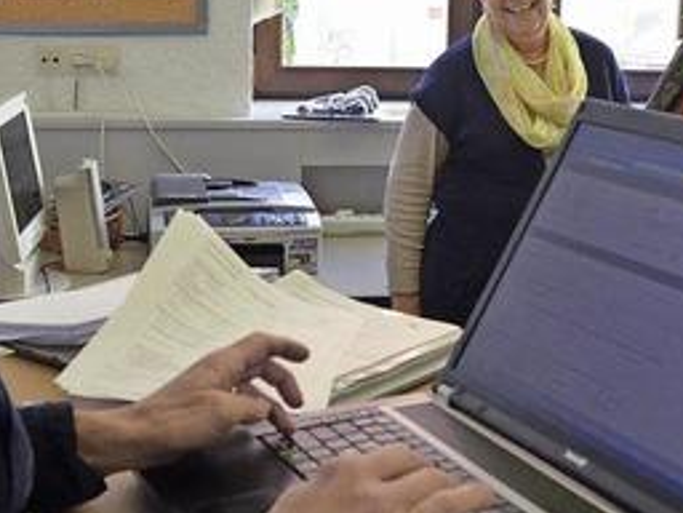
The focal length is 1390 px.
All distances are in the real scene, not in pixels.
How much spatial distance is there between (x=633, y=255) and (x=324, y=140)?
2648 millimetres

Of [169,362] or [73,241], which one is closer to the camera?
[169,362]

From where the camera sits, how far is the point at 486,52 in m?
3.14

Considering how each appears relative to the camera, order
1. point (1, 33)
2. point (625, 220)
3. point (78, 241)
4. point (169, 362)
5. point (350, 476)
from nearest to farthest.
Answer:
point (350, 476)
point (625, 220)
point (169, 362)
point (78, 241)
point (1, 33)

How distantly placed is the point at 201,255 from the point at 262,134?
2034mm

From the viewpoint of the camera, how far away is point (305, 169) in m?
3.73

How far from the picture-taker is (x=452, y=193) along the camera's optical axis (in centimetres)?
314

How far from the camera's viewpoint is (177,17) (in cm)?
358

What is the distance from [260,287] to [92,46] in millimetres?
2115

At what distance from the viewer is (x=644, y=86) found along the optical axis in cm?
415

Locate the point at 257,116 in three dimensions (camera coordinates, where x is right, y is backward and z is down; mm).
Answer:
(-222, -3658, -370)

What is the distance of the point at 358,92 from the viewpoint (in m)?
3.81

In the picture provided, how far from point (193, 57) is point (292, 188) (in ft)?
1.71

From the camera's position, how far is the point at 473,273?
10.2 ft

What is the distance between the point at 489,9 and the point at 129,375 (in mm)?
2013

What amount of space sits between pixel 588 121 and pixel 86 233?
5.92 ft

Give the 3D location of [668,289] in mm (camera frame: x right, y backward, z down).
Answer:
(233, -990, 24)

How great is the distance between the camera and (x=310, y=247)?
290 centimetres

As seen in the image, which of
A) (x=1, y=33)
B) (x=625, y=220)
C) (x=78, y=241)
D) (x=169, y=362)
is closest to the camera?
(x=625, y=220)

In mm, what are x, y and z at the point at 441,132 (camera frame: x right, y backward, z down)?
(230, -3177, -285)

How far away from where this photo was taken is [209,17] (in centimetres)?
359

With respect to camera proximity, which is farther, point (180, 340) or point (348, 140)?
point (348, 140)

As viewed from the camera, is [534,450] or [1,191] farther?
[1,191]
